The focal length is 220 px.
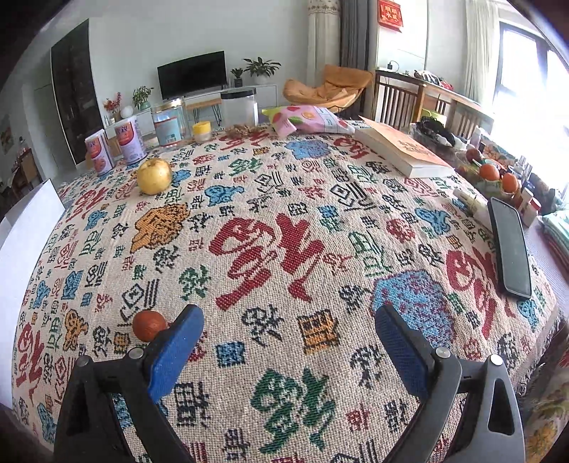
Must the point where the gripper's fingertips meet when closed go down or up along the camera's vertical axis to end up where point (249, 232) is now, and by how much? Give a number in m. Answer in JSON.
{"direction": "up", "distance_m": 0.052}

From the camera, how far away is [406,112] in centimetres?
147.7

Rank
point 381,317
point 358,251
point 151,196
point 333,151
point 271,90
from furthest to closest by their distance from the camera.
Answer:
point 271,90 → point 333,151 → point 151,196 → point 358,251 → point 381,317

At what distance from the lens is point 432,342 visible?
0.492 ft

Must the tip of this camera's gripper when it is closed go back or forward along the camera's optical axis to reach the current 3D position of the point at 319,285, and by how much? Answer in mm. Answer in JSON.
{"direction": "forward", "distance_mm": 68}

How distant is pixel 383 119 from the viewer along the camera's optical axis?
1840mm

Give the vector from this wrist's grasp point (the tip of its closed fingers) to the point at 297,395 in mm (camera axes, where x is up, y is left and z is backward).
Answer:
(-72, -6, -3)

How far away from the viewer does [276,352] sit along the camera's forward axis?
15.6cm

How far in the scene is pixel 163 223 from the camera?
0.858ft

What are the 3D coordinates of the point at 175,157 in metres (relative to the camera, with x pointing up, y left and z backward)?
(0.191, 0.246, -0.409)

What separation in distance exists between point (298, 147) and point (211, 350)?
1.270ft

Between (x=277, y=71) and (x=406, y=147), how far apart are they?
105.15 inches

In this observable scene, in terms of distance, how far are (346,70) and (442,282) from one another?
2.385 meters

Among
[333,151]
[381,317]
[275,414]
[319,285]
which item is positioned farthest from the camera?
[333,151]

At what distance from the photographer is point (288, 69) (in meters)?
2.113

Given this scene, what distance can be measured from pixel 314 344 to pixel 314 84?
2822mm

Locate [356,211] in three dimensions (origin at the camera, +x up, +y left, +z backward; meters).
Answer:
(0.043, -0.088, -0.268)

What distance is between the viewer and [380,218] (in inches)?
10.10

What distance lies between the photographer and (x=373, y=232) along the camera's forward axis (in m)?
0.243

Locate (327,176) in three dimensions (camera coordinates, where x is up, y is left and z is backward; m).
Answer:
(0.109, -0.062, -0.330)

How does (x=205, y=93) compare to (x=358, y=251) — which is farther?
(x=205, y=93)

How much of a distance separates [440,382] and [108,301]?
28.5 centimetres

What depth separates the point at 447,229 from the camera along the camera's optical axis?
0.803 feet

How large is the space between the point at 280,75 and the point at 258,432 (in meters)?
3.048

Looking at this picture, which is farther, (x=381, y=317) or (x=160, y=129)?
(x=160, y=129)

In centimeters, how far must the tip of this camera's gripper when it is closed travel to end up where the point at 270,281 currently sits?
7.5

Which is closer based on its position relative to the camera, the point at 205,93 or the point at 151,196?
the point at 151,196
